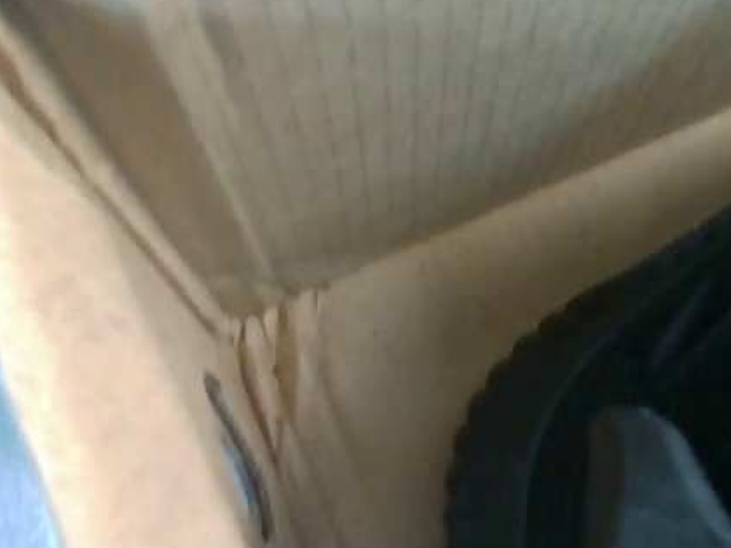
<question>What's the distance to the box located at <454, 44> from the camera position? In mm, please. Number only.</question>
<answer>145</answer>
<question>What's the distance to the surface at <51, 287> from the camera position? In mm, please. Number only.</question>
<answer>90</answer>
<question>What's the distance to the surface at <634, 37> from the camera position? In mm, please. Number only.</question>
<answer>170</answer>
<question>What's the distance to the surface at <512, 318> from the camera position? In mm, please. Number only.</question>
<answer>222</answer>
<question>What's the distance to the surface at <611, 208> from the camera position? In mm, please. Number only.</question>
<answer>227</answer>
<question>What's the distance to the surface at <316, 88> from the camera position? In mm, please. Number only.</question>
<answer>139</answer>
